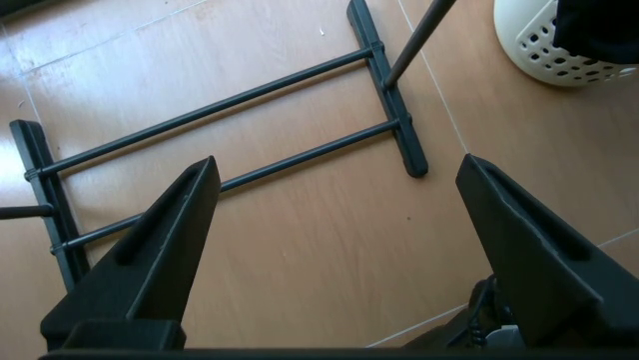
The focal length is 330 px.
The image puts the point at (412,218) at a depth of 688 mm.
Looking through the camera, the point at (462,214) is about 683 mm away.
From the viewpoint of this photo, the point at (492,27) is 710 mm away.
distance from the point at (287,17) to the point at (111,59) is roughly 391 mm
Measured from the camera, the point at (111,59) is 695 mm away.
